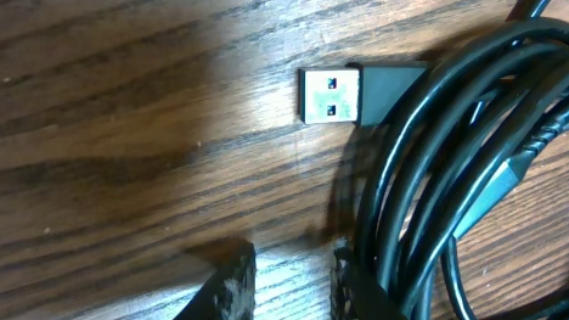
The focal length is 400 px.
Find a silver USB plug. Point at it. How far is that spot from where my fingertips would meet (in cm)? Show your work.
Where the fingertips would meet: at (294, 265), depth ≈ 9.5 cm
Silver USB plug: at (328, 83), depth ≈ 9.0 cm
Ahead = object depth - fingertip depth = 9.0 - 9.5 = -0.5 cm
Right of the fingertips ≈ 0.8 cm
Down from the fingertips ≈ -4.3 cm
Straight-line distance = sqrt(ahead^2 + right^2 + down^2) = sqrt((-0.5)^2 + 0.8^2 + (-4.3)^2) = 4.4 cm
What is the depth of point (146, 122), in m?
0.081
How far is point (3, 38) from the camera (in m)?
0.069
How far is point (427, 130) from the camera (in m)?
0.089
